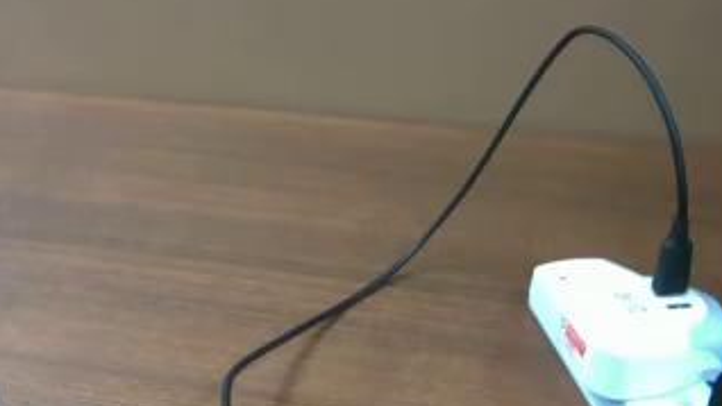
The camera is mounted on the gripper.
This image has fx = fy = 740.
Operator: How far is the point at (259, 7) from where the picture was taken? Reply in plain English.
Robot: The depth is 59.8 centimeters.
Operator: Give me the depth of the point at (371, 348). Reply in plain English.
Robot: Roughly 38.4 centimeters.
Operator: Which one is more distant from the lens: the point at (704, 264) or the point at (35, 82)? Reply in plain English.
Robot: The point at (35, 82) is more distant.
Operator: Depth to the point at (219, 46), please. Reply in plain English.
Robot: The camera is 62.0 centimeters from the point at (219, 46).
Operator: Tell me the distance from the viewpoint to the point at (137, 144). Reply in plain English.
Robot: The point at (137, 144) sits about 57.8 centimeters away.
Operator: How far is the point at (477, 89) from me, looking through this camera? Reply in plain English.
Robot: About 60.7 centimeters.
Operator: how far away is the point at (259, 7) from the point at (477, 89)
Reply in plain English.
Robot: It's about 19.3 centimeters.
